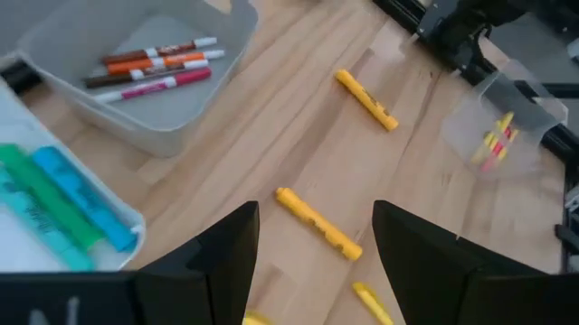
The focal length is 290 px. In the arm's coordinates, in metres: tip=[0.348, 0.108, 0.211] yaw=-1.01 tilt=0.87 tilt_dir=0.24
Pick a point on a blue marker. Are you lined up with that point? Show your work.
Blue marker: at (21, 203)
Where the gripper would land if lowered vertically: (226, 275)
Gap right in the image ≈ -0.175 m
Gap up in the image ≈ 0.045 m
Image right, in the arm's axes = (cos(yaw), sin(yaw)) = (cos(-1.01), sin(-1.01)) = (0.532, -0.847)
Image up, in the arm's axes = (-sin(yaw), cos(yaw)) = (0.847, 0.532)
Move = gap right × image right + gap up × image up = -0.175 × (0.532, -0.847) + 0.045 × (0.847, 0.532) = (-0.055, 0.172) m
Goal = tip + move = (0.348, 0.108) + (-0.055, 0.172) = (0.293, 0.280) m
Length of the move = √((-0.055)² + 0.172²) = 0.181 m
Lined up (within 0.02 m)? 0.181 ≥ 0.02, so no
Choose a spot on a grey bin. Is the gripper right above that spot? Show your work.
Grey bin: at (95, 28)
Where the gripper would land if lowered vertically: (226, 275)
Gap right in the image ≈ -0.162 m
Gap up in the image ≈ 0.219 m
Image right, in the arm's axes = (cos(yaw), sin(yaw)) = (cos(-1.01), sin(-1.01)) = (0.532, -0.847)
Image up, in the arm's axes = (-sin(yaw), cos(yaw)) = (0.847, 0.532)
Move = gap right × image right + gap up × image up = -0.162 × (0.532, -0.847) + 0.219 × (0.847, 0.532) = (0.099, 0.254) m
Goal = tip + move = (0.348, 0.108) + (0.099, 0.254) = (0.447, 0.362) m
Length of the move = √(0.099² + 0.254²) = 0.273 m
Lined up (within 0.02 m)? 0.273 ≥ 0.02, so no
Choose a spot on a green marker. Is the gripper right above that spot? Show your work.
Green marker: at (27, 172)
Where the gripper would land if lowered vertically: (226, 275)
Gap right in the image ≈ -0.180 m
Gap up in the image ≈ 0.072 m
Image right, in the arm's axes = (cos(yaw), sin(yaw)) = (cos(-1.01), sin(-1.01)) = (0.532, -0.847)
Image up, in the arm's axes = (-sin(yaw), cos(yaw)) = (0.847, 0.532)
Move = gap right × image right + gap up × image up = -0.180 × (0.532, -0.847) + 0.072 × (0.847, 0.532) = (-0.035, 0.191) m
Goal = tip + move = (0.348, 0.108) + (-0.035, 0.191) = (0.313, 0.299) m
Length of the move = √((-0.035)² + 0.191²) = 0.194 m
Lined up (within 0.02 m)? 0.194 ≥ 0.02, so no
